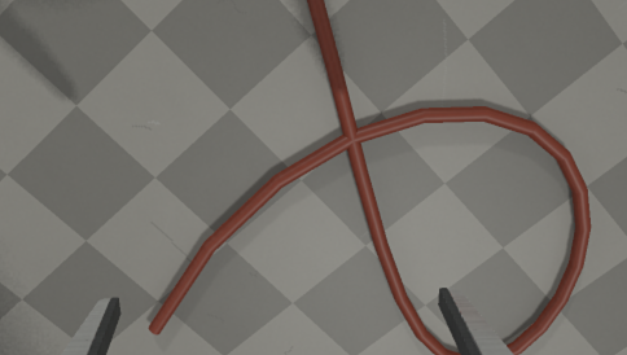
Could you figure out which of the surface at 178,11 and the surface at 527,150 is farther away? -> the surface at 527,150
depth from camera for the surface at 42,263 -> 0.189m
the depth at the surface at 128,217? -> 0.186m
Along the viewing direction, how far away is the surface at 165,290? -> 0.198m
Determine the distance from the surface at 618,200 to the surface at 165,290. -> 0.142m
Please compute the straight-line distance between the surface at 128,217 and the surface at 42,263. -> 0.032m
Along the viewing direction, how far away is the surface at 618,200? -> 0.203m
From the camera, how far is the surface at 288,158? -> 0.185m
